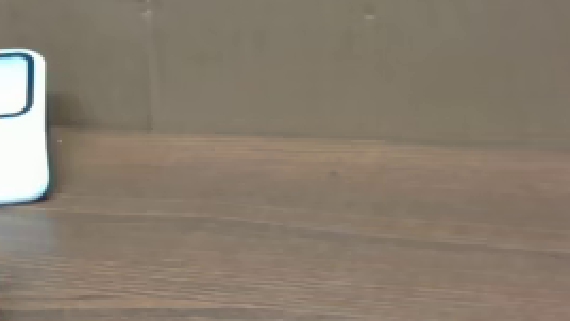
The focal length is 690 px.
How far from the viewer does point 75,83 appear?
63.9 centimetres

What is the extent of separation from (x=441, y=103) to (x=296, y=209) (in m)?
0.181

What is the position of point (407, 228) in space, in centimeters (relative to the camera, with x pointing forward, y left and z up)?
(50.0, -8.4, -4.8)

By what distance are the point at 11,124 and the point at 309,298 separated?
258 mm

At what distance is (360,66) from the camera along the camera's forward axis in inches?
23.97

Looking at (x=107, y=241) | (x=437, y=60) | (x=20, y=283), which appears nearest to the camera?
(x=20, y=283)

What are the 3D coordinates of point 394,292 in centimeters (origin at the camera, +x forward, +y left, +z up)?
(43.1, -6.5, -8.0)

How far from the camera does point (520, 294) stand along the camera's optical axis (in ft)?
1.425

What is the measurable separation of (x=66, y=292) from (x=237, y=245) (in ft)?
0.391

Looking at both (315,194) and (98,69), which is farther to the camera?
(98,69)

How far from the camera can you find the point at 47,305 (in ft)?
1.328

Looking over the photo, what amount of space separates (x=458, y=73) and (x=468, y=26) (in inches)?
1.60

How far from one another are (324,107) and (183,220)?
0.190 meters

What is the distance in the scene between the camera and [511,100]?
0.610 m

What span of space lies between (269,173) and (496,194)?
0.177 m

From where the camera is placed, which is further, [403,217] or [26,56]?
[26,56]

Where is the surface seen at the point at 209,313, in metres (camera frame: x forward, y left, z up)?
(0.406, 0.045, -0.090)

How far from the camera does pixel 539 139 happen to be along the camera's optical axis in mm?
622

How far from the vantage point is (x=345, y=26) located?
0.595 m

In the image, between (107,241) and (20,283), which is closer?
(20,283)

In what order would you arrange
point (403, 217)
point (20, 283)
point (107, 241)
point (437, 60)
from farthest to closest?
point (437, 60) → point (403, 217) → point (107, 241) → point (20, 283)

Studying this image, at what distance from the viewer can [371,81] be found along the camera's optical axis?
614 millimetres

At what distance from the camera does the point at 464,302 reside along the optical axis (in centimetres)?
42.5
